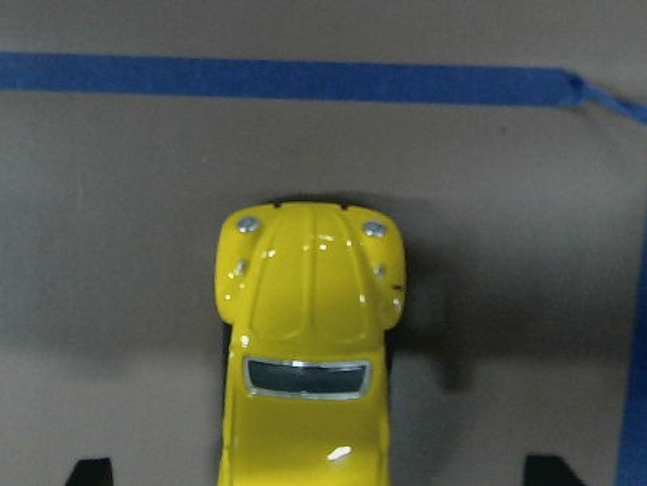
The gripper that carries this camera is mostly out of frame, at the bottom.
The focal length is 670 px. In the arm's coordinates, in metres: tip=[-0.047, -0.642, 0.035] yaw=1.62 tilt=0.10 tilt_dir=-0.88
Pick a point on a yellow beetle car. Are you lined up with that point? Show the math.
Yellow beetle car: pixel (305, 384)
Going straight down, the gripper lands at: (321, 466)
Offset right in the image ≈ -0.004 m
Offset up in the image ≈ 0.019 m
Image right, in the arm's axes = (cos(yaw), sin(yaw)) = (cos(1.62), sin(1.62)) = (-0.049, 0.999)
Image up, in the arm's axes = (-sin(yaw), cos(yaw)) = (-0.999, -0.049)
Move = offset right * image right + offset up * image up = -0.004 * (-0.049, 0.999) + 0.019 * (-0.999, -0.049) = (-0.019, -0.005) m
New position = tip + move = (-0.047, -0.642) + (-0.019, -0.005) = (-0.066, -0.647) m
Length of the move = sqrt((-0.019)^2 + (-0.005)^2) = 0.01965 m
Lined up (within 0.02 m)? 0.01965 < 0.02, so yes
